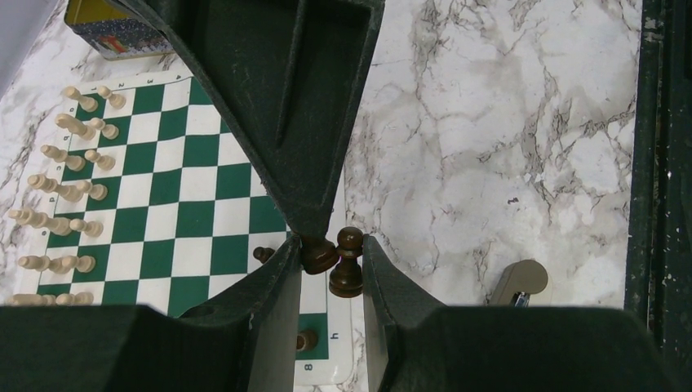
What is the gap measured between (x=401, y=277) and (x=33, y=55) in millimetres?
593

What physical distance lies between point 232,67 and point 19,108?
0.488m

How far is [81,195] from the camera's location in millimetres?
375

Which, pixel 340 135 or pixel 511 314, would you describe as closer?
pixel 511 314

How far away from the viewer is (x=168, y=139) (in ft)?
1.251

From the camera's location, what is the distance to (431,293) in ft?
0.980

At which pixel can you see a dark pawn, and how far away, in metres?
(347, 263), 0.143 metres

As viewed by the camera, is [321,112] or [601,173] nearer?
[321,112]

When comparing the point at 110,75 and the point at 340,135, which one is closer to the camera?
the point at 340,135

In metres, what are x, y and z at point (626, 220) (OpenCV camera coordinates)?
(0.232, 0.017, 0.293)

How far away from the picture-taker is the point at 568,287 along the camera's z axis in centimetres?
28.4

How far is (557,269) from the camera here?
28.9 cm

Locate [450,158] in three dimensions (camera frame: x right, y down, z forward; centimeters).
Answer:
(9.5, -4.0, 33.1)

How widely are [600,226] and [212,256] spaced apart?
13.54 inches

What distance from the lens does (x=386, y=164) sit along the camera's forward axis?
338 mm

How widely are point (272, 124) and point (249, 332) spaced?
77 mm

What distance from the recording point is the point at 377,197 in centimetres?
33.0

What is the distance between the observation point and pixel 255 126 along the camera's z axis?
121 millimetres
